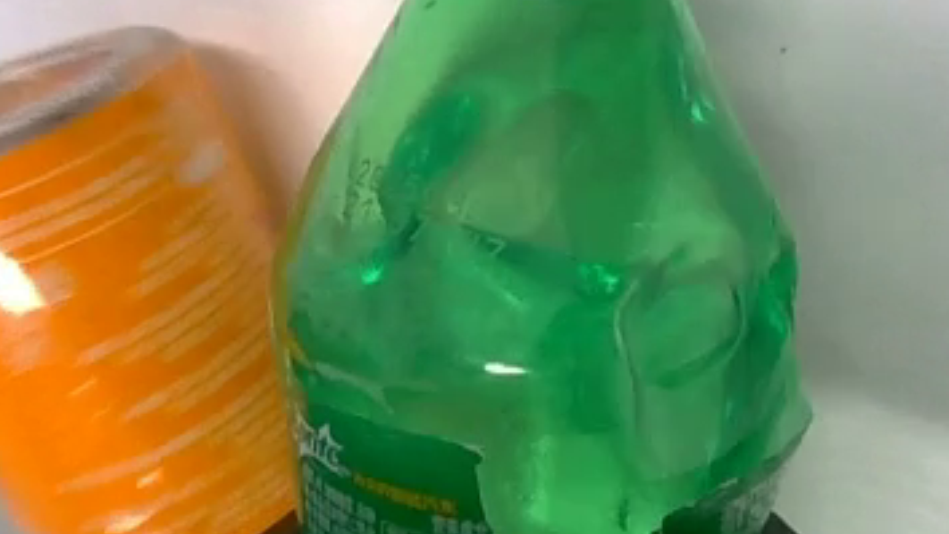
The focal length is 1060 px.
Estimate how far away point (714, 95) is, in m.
0.105
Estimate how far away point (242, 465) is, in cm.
17.4
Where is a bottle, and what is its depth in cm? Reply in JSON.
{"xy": [540, 275], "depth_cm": 9.4}
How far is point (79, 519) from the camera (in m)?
0.169
